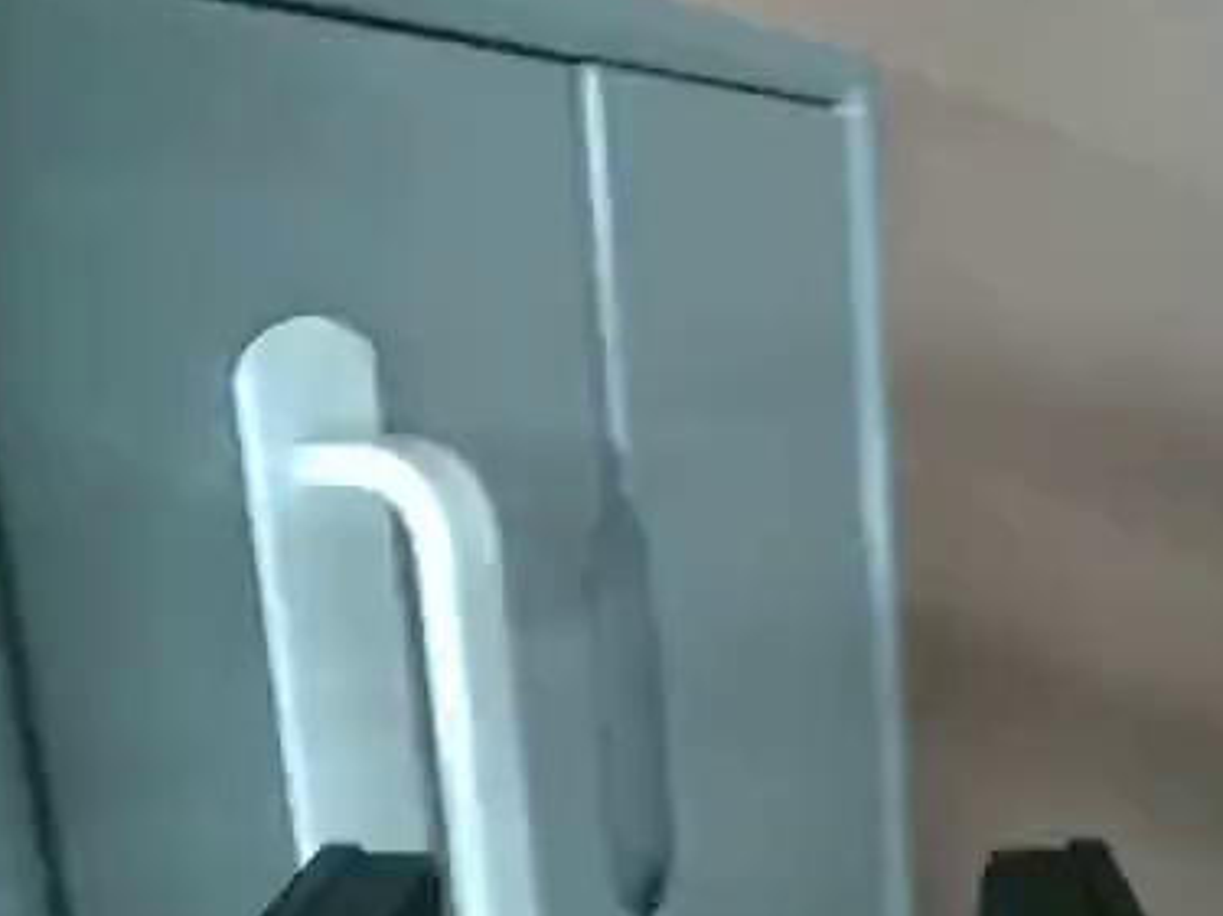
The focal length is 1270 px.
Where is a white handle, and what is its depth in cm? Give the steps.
Position in the image: (321, 461)
Edges: (291, 799), (527, 767)
Span in pixels = √((527 - 291)² + (799 - 767)²) = 238 px
Actual span ≈ 4.0 cm
Depth = focal length · actual span / span in pixels = 1270 · 4.0 / 238 = 21.3 cm
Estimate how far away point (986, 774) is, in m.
0.451
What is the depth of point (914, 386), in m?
0.436
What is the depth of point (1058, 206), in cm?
40.6
